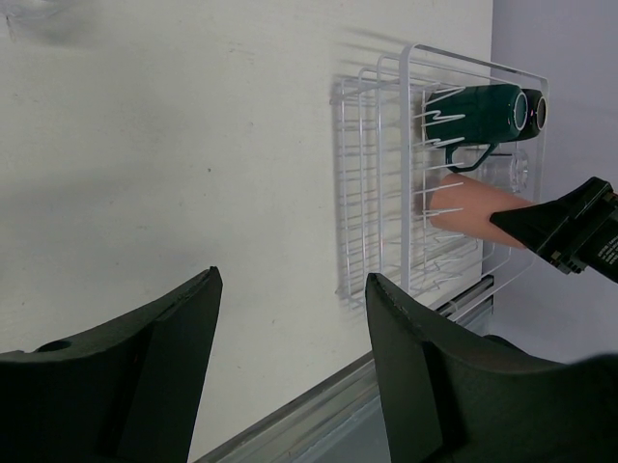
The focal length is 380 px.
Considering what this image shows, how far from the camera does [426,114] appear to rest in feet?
1.701

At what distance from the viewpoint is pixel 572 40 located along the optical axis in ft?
2.087

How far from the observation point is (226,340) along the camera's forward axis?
37.7cm

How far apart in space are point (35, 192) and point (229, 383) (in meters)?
0.248

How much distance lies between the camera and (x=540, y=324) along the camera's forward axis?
783 millimetres

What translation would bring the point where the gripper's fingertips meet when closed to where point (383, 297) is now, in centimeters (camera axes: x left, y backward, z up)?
(-3.0, 3.1, -0.2)

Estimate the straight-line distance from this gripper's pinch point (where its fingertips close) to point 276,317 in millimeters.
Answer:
281

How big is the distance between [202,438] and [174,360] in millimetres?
329

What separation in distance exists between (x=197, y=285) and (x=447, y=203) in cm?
47.2

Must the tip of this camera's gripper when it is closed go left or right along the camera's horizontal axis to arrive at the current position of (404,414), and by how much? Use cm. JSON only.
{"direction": "right", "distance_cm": 3.0}

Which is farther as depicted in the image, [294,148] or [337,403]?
[337,403]

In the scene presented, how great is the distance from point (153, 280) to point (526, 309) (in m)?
0.774

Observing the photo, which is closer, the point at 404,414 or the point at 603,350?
the point at 404,414

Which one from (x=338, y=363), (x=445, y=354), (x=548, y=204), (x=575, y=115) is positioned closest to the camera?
(x=445, y=354)

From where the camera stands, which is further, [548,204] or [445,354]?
[548,204]

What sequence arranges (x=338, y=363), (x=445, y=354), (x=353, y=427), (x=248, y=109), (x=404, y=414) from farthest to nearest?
(x=353, y=427) > (x=338, y=363) > (x=248, y=109) > (x=404, y=414) > (x=445, y=354)

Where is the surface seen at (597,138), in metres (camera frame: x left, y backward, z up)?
(-0.496, -0.640, 0.164)

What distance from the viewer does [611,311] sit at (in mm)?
683

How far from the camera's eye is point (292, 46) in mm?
387

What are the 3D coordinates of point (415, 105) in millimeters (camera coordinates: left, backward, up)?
(-156, -543, 185)

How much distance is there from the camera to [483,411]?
0.169ft

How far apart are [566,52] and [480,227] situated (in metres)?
0.394

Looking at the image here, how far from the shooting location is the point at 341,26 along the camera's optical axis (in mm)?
430

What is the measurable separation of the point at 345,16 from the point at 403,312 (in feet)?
1.405

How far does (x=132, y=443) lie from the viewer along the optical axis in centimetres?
7.9

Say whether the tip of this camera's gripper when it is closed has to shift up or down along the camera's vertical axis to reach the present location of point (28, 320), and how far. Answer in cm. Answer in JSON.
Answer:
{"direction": "down", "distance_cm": 4.3}

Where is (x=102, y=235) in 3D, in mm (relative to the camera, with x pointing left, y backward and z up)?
(157, -288, -1)
